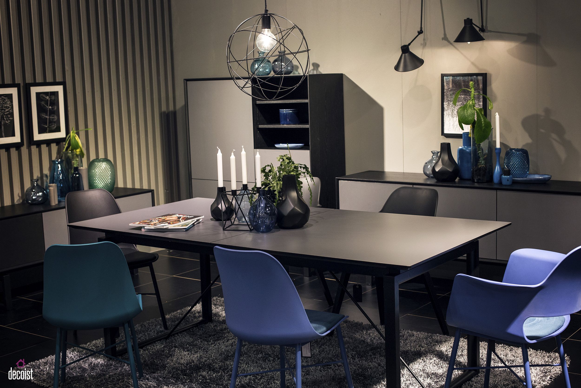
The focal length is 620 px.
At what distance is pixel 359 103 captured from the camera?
5871 mm

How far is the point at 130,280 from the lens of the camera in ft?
9.88

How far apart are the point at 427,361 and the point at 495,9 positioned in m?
3.01

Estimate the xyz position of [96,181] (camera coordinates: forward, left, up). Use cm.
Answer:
(572, 178, 12)

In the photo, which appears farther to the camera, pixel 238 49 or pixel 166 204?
pixel 238 49

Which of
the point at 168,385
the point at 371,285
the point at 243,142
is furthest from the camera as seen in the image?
the point at 243,142

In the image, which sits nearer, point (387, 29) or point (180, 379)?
point (180, 379)

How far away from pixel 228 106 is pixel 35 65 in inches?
71.3

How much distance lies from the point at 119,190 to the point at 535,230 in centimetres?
372

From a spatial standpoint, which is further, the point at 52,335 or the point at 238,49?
the point at 238,49

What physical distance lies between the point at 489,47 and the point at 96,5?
3711mm

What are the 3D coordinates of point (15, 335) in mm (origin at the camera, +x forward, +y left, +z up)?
(4195, 1853, -952)

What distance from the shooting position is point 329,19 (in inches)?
234

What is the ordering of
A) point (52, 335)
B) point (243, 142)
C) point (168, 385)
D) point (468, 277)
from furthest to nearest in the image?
point (243, 142) > point (52, 335) > point (168, 385) > point (468, 277)

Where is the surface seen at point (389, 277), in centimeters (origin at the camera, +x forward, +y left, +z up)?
(264, -42, -35)

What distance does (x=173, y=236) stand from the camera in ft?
10.9

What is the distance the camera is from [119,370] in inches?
137

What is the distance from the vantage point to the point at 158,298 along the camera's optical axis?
13.5 feet

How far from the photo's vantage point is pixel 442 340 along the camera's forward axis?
3.76 meters

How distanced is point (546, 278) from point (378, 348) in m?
1.36

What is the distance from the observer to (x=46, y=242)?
513 cm

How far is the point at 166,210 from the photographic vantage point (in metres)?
4.07

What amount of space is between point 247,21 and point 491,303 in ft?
15.8
